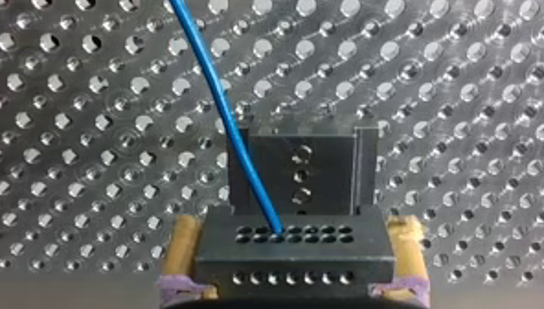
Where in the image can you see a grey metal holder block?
(302,160)

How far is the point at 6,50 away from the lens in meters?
0.267

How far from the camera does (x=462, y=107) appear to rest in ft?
0.884

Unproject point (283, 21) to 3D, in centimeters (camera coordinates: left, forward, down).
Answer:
(-0.6, 25.5, -6.1)

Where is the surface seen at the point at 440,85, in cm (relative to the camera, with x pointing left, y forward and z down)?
(-8.1, 26.5, -3.3)

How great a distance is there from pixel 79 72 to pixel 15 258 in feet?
0.409

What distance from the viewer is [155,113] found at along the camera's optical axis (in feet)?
0.912

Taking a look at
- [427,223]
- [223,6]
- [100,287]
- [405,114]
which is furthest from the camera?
[100,287]

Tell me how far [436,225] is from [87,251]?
0.198 meters

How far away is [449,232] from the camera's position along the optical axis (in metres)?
0.304

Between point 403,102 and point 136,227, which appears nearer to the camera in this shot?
point 403,102

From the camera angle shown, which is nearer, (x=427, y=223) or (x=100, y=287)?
(x=427, y=223)

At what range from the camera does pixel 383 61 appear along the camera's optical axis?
0.261 metres

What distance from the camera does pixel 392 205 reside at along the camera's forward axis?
0.972ft

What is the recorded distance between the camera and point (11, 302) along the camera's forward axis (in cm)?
33.8

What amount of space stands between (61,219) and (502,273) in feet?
0.819

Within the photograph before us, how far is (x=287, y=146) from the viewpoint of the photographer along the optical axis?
0.141 m

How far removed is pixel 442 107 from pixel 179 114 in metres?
0.130
